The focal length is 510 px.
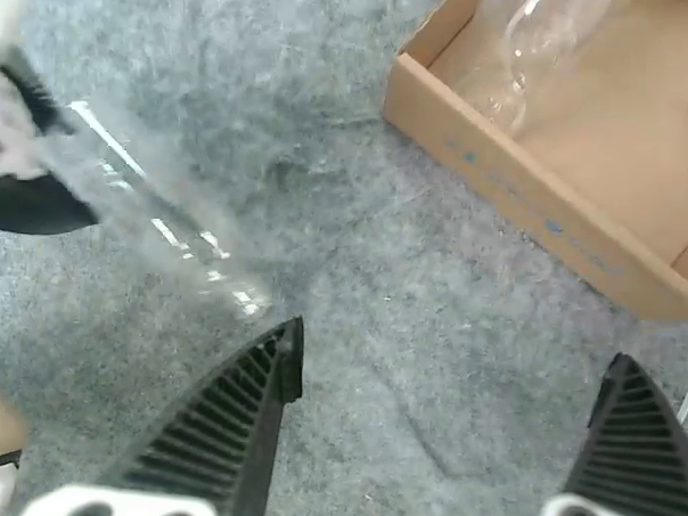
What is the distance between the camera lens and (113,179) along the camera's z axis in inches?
9.71

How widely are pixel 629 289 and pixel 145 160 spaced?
0.23 m

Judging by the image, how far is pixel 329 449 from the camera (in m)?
0.23

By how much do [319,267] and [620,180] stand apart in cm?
15.0

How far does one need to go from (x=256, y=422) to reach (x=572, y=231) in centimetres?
16.3

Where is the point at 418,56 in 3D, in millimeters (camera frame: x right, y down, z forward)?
(34, -91, 231)

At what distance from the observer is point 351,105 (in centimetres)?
25.3

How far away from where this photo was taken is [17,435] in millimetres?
228

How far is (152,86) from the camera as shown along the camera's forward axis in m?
0.26

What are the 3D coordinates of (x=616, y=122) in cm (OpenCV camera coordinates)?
(13.4, -6.7, 25.0)

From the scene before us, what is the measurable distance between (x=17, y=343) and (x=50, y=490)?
0.215 feet

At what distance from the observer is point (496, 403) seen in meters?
0.23

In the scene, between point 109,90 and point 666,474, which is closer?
point 666,474

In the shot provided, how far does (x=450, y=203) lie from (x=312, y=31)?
11.3cm

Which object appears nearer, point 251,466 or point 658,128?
point 251,466

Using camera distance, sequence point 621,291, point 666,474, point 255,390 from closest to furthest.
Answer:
point 666,474 → point 255,390 → point 621,291

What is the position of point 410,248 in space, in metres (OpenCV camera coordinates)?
(0.031, -0.004, 0.241)

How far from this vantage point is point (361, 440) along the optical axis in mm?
227

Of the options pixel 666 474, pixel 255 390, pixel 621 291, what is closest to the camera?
pixel 666 474

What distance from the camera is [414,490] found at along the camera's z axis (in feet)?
0.73

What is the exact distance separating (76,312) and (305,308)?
0.338 ft

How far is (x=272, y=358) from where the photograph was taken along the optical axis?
0.387 ft

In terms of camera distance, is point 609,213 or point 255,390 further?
point 609,213
